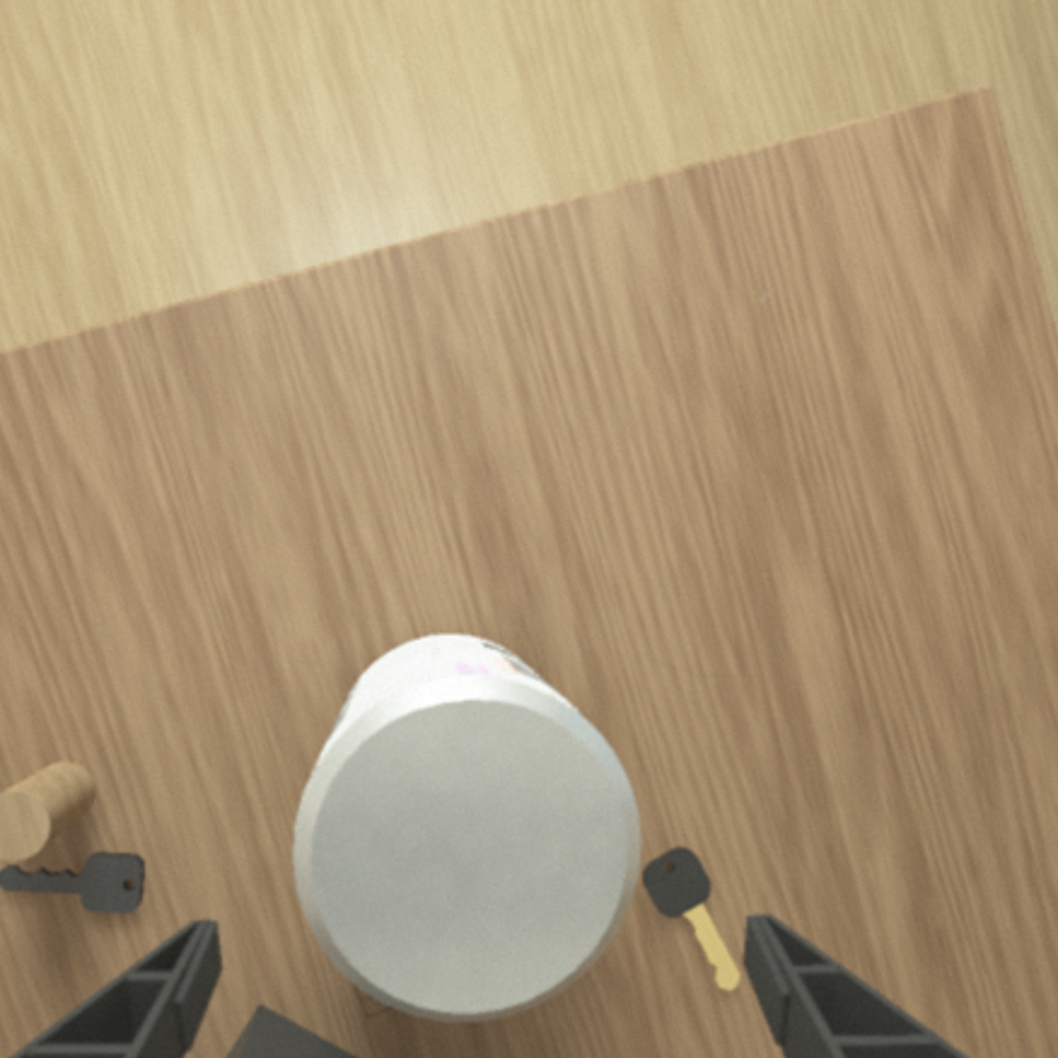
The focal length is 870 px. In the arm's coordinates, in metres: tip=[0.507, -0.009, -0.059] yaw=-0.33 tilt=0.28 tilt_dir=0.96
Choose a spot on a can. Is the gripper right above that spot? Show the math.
Can: pixel (464, 834)
Going straight down, the gripper lands at: (478, 916)
Offset right in the image ~ -0.003 m
Offset up in the image ~ 0.017 m
Image right, in the arm's axes = (cos(yaw), sin(yaw)) = (cos(-0.33), sin(-0.33)) = (0.946, -0.324)
Image up, in the arm's axes = (-sin(yaw), cos(yaw)) = (0.324, 0.946)
Move = offset right * image right + offset up * image up = -0.003 * (0.946, -0.324) + 0.017 * (0.324, 0.946) = (0.003, 0.017) m
New position = tip + move = (0.507, -0.009) + (0.003, 0.017) = (0.510, 0.008) m
Length of the move = sqrt(0.003**2 + 0.017**2) = 0.017 m
Lined up (within 0.02 m)? 0.017 < 0.02, so yes
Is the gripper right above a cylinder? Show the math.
Cylinder: pixel (35, 810)
Going straight down, the gripper lands at: (478, 916)
Offset right in the image ~ -0.119 m
Offset up in the image ~ 0.005 m
Image right, in the arm's axes = (cos(yaw), sin(yaw)) = (cos(-0.33), sin(-0.33)) = (0.946, -0.324)
Image up, in the arm's axes = (-sin(yaw), cos(yaw)) = (0.324, 0.946)
Move = offset right * image right + offset up * image up = -0.119 * (0.946, -0.324) + 0.005 * (0.324, 0.946) = (-0.111, 0.043) m
New position = tip + move = (0.507, -0.009) + (-0.111, 0.043) = (0.396, 0.034) m
Length of the move = sqrt((-0.111)**2 + 0.043**2) = 0.119 m
Lined up (within 0.02 m)? 0.119 >= 0.02, so no
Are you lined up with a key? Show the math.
Key: pixel (689, 899)
Going straight down, the gripper lands at: (478, 916)
Offset right in the image ~ 0.080 m
Offset up in the image ~ -0.042 m
Image right, in the arm's axes = (cos(yaw), sin(yaw)) = (cos(-0.33), sin(-0.33)) = (0.946, -0.324)
Image up, in the arm's axes = (-sin(yaw), cos(yaw)) = (0.324, 0.946)
Move = offset right * image right + offset up * image up = 0.080 * (0.946, -0.324) + (-0.042) * (0.324, 0.946) = (0.062, -0.066) m
New position = tip + move = (0.507, -0.009) + (0.062, -0.066) = (0.569, -0.075) m
Length of the move = sqrt(0.062**2 + (-0.066)**2) = 0.091 m
Lined up (within 0.02 m)? 0.091 >= 0.02, so no
